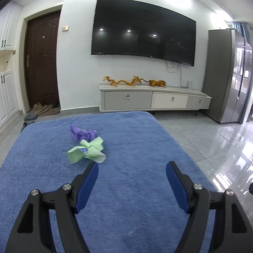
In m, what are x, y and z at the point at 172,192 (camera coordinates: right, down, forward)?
(0.092, 0.133, 0.202)

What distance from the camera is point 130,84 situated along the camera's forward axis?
1469mm

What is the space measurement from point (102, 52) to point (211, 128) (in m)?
1.836

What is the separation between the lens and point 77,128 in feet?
1.143

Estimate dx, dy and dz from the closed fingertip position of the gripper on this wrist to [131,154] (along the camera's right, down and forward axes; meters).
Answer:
(0.007, 0.033, 0.172)

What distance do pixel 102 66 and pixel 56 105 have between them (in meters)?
1.091

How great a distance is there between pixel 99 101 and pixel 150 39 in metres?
1.122

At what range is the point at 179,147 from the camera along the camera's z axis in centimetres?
32.7

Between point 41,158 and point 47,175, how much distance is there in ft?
0.231

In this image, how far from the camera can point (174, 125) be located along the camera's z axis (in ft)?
4.805

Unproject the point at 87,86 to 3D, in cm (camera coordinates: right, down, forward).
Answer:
(-52.2, -53.3, 148.1)

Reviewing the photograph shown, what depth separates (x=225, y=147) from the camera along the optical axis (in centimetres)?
105.2

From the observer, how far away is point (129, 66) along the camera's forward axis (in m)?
1.463

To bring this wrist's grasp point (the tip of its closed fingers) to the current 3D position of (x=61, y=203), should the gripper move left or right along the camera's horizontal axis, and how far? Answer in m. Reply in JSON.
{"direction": "left", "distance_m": 0.047}

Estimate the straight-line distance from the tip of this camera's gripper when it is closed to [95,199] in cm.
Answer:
13.1

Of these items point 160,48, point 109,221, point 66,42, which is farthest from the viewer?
point 160,48

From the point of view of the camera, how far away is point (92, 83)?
1.472m

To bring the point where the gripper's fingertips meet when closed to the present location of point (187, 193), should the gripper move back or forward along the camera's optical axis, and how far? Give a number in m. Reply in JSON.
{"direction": "back", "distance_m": 0.066}

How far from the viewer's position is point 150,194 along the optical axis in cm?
20.3

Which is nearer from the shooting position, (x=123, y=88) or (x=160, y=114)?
(x=123, y=88)

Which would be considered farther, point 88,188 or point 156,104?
point 156,104

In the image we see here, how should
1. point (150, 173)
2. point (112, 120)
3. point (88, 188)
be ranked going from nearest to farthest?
1. point (88, 188)
2. point (150, 173)
3. point (112, 120)

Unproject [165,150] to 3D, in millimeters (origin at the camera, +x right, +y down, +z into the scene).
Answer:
(109, 68, 316)

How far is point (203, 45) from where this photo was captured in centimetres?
143.9

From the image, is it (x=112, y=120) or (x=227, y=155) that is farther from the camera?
(x=227, y=155)

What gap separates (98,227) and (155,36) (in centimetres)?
182.2

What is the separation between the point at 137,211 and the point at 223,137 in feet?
5.647
